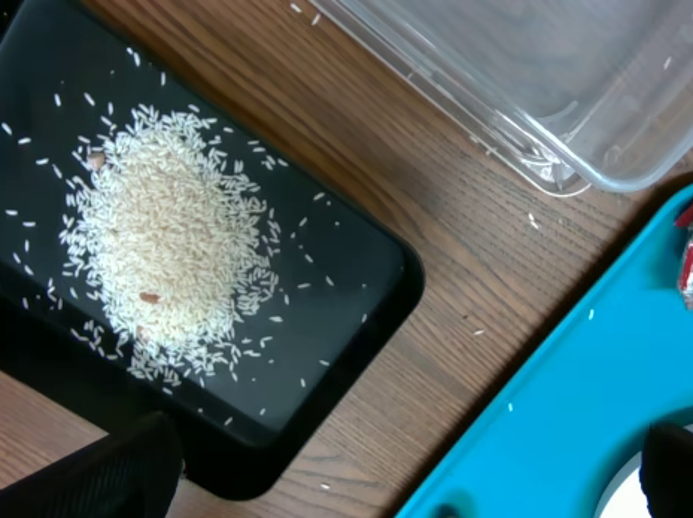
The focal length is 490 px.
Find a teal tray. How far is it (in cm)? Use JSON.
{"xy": [625, 371], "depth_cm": 31.1}
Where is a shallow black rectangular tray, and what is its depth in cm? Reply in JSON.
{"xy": [61, 57], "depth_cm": 25.6}
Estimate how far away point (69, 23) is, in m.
0.25
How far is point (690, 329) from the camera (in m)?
0.31
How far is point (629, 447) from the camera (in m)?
0.32
